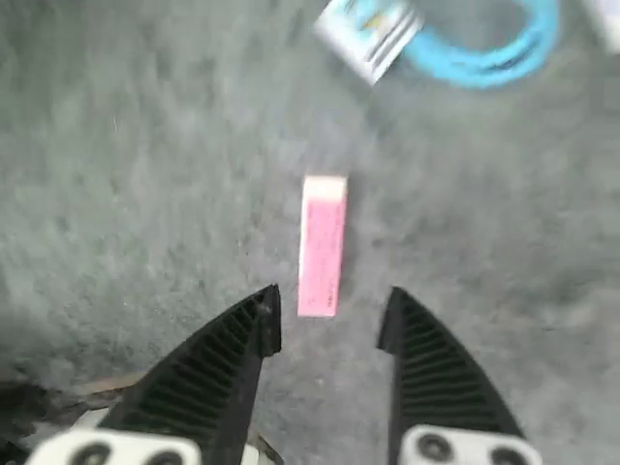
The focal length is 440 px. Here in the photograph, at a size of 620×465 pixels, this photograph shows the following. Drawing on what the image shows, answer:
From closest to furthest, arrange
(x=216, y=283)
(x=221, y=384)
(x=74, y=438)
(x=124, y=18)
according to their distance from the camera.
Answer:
(x=74, y=438) → (x=221, y=384) → (x=124, y=18) → (x=216, y=283)

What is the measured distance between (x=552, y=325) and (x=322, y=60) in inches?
6.09

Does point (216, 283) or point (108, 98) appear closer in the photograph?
point (108, 98)

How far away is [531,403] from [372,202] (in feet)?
0.429

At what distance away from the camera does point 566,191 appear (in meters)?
0.181

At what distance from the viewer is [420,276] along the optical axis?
7.55 inches

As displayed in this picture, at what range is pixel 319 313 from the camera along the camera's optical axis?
0.182m

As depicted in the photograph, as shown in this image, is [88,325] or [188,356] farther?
[88,325]

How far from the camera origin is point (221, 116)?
0.553 feet

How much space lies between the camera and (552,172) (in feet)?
0.585

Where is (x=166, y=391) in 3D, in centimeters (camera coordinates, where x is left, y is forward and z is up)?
(3.1, 8.8, -3.2)

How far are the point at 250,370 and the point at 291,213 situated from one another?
8.5 centimetres

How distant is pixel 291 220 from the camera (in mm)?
183

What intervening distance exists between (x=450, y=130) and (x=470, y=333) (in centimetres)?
9.3

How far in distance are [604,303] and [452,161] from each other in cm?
9.9

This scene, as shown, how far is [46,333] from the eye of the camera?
0.198 meters

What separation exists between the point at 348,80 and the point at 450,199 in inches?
2.50

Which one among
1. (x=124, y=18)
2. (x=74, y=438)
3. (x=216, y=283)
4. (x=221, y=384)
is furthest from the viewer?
(x=216, y=283)

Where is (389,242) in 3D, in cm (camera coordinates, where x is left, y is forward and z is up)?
(-3.0, 18.6, -0.4)

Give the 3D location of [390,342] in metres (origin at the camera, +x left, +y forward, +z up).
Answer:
(-0.019, 0.113, -0.028)

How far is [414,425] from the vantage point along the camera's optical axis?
8.1 centimetres

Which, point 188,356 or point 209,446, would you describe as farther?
point 188,356

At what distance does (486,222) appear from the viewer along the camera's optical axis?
0.184 m
